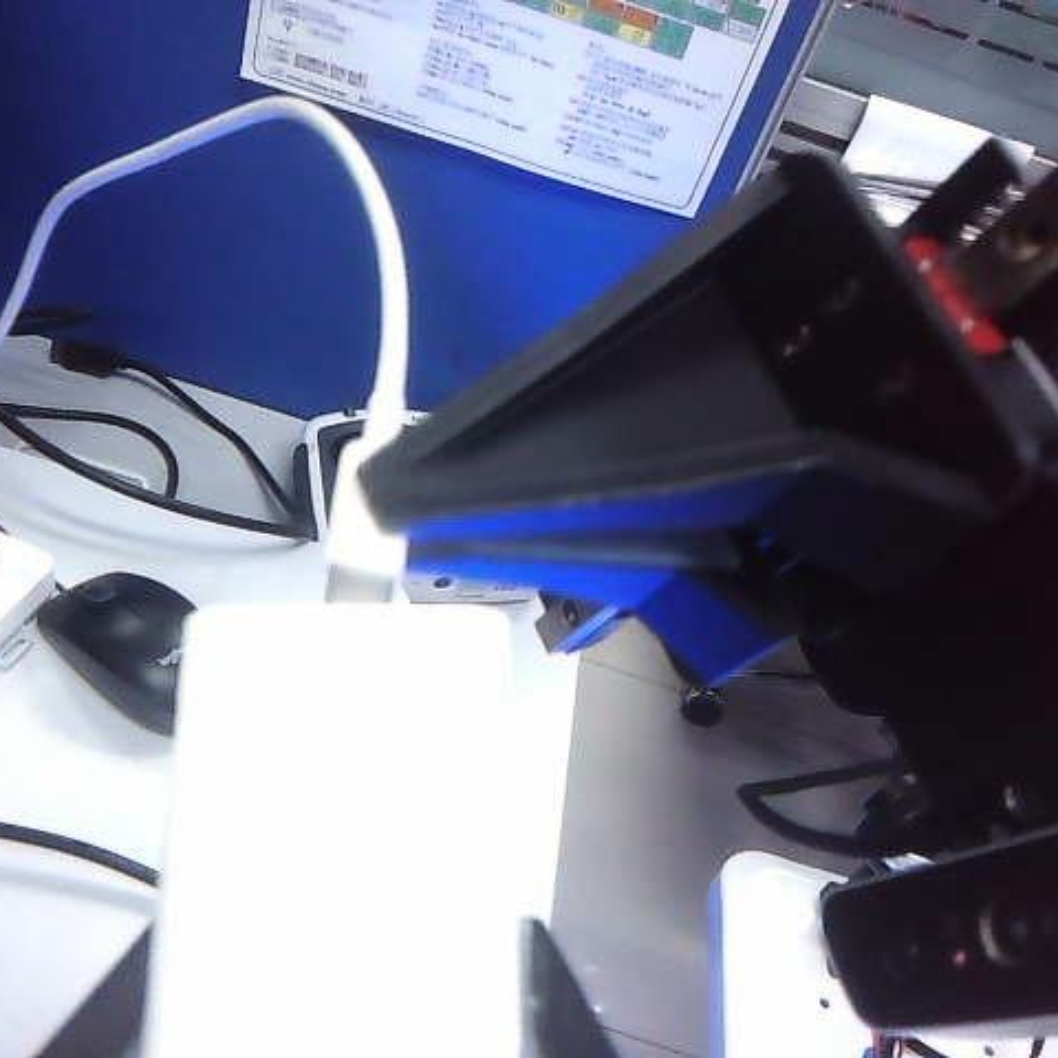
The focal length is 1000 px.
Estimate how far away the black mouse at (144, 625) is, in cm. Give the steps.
Physical size ≈ 6.0 cm
Edge pixels: (93, 683), (175, 591)
Size in pixels = √((175 − 93)² + (683 − 591)²) = 123 px
Depth = focal length × physical size / size in pixels = 1000 × 6.0 / 123 = 48.8 cm
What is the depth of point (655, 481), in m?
0.135
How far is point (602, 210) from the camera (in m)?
0.650
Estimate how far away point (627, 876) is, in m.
1.499
